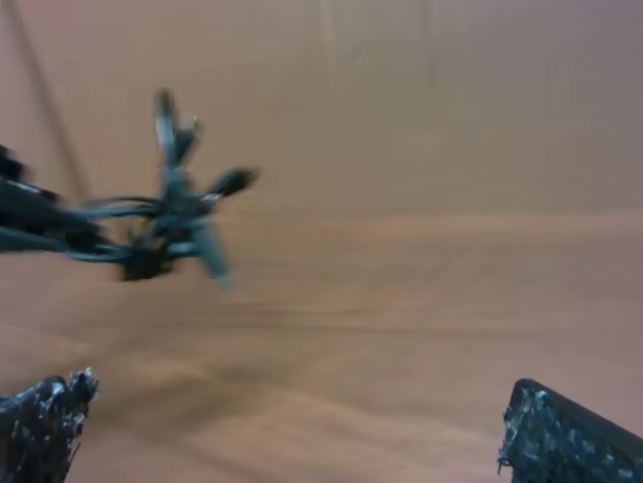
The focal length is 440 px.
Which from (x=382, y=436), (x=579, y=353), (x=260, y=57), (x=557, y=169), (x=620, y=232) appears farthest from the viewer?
(x=260, y=57)

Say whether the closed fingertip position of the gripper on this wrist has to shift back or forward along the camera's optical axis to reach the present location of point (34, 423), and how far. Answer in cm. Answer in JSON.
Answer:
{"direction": "back", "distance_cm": 2.1}

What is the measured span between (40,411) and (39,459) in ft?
0.033

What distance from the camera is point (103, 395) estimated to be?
410mm

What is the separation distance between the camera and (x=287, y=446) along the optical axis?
0.318 metres

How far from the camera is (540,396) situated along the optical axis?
85mm

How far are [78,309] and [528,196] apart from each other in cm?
62.5

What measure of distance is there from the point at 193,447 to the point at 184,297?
25.2 cm

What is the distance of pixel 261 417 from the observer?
349 mm

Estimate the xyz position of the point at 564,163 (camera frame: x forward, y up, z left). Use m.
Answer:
(0.542, 0.095, -0.295)

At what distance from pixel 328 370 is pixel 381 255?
0.207m

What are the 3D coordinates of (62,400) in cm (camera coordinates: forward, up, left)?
(8.2, -3.1, 5.1)

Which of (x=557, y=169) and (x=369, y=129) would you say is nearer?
(x=557, y=169)

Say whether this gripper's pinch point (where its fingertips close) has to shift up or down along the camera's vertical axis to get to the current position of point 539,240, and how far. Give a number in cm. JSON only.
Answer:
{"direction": "up", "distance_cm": 3.5}

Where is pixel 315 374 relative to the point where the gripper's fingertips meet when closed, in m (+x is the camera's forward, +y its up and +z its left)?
(0.287, -0.082, 0.000)

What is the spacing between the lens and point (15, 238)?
0.285m

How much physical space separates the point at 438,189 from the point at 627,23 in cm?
27.0

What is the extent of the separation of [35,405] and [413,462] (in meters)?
0.269

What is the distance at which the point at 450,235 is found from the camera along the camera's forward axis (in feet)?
1.853

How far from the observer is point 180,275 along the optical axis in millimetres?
618

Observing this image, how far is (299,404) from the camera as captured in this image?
35.3 centimetres

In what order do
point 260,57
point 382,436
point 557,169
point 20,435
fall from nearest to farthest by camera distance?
point 20,435 < point 382,436 < point 557,169 < point 260,57

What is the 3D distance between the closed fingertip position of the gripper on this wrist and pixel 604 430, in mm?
56

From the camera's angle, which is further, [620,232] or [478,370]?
[620,232]

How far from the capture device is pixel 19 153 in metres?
0.918

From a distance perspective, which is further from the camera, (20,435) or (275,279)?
(275,279)

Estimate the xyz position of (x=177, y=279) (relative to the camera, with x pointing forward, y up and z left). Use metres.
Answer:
(0.610, -0.054, 0.206)
